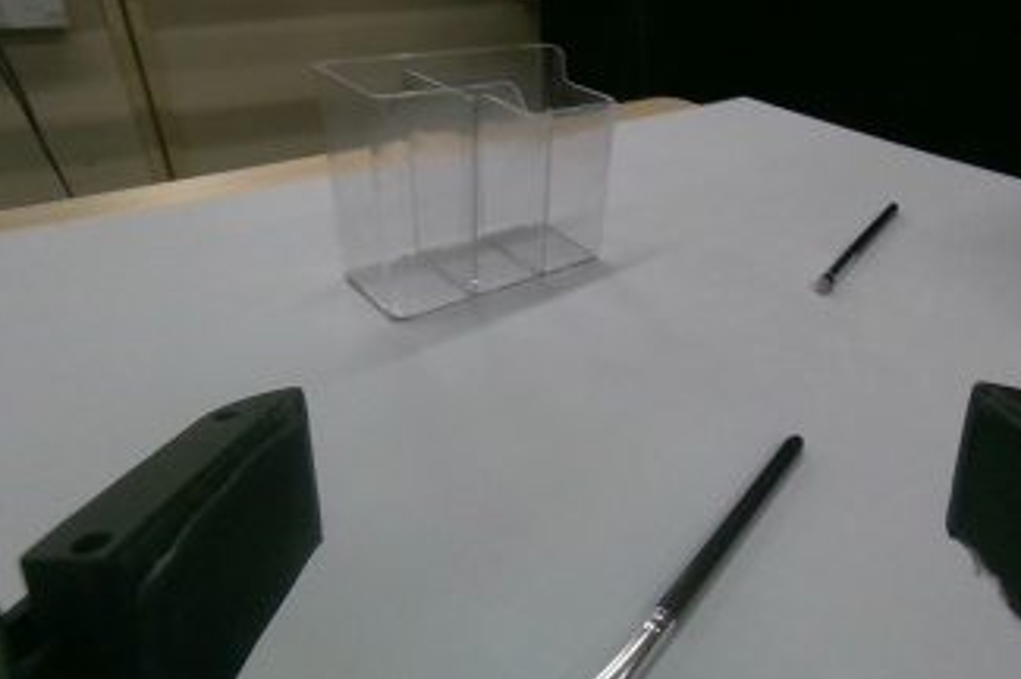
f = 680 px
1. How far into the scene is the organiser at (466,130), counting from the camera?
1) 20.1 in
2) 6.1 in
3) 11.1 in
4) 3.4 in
3
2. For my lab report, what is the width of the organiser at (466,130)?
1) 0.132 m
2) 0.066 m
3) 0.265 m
1
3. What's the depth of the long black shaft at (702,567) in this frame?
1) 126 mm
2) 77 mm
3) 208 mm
3
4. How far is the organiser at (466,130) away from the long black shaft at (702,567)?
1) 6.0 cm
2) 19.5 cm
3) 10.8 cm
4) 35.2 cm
2
